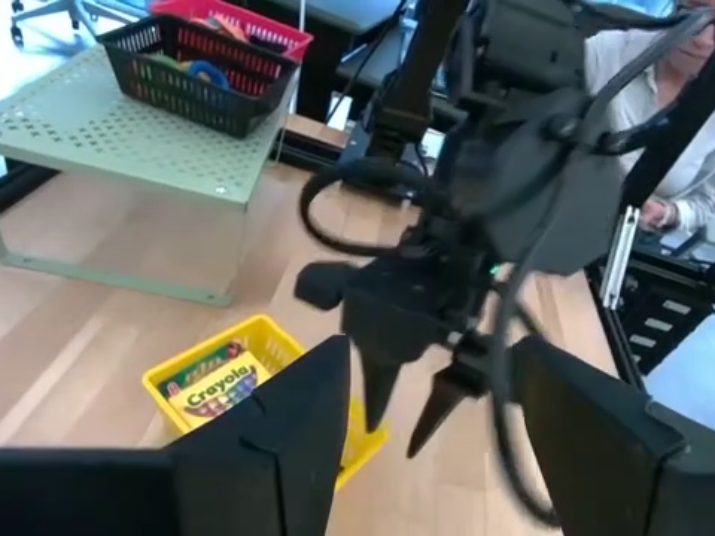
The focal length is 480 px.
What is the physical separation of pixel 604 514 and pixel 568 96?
0.672 ft

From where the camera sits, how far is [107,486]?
37mm

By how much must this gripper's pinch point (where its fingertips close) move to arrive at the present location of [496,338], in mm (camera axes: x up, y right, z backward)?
(-12, 47, -108)

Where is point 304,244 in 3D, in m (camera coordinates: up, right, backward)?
(0.031, -0.071, -0.664)

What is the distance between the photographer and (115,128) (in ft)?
1.54

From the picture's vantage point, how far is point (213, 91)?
18.73 inches

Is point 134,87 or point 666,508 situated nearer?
point 666,508

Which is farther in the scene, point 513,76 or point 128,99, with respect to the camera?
point 128,99

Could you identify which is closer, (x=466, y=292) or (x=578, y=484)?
(x=578, y=484)

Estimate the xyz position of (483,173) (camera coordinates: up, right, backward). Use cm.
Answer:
(4.3, 5.8, -21.9)

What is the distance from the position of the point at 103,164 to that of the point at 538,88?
35.8cm

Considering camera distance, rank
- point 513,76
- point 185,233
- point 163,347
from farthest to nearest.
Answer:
point 185,233 > point 163,347 > point 513,76

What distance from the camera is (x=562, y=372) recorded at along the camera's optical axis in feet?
0.27

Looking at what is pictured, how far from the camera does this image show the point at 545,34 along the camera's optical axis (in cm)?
22.9

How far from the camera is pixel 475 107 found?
9.13 inches

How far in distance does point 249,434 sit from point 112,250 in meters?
0.56

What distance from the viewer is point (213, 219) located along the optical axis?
0.65 m

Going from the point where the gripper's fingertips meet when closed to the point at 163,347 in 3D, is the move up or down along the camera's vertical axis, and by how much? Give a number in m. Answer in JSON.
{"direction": "down", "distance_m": 0.057}

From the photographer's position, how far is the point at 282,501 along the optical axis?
0.06 metres

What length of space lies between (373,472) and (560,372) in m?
0.39

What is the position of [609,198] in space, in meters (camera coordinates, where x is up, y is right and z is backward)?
(0.030, 0.111, -0.206)

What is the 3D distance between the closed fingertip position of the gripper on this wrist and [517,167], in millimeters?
136

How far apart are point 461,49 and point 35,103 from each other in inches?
16.54

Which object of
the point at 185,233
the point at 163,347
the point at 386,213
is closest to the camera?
the point at 163,347

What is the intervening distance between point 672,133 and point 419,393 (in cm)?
54.3

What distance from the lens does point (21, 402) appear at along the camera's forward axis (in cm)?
40.2

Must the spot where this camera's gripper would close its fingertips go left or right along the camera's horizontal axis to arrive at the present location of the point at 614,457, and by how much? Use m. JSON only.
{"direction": "right", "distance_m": 0.020}
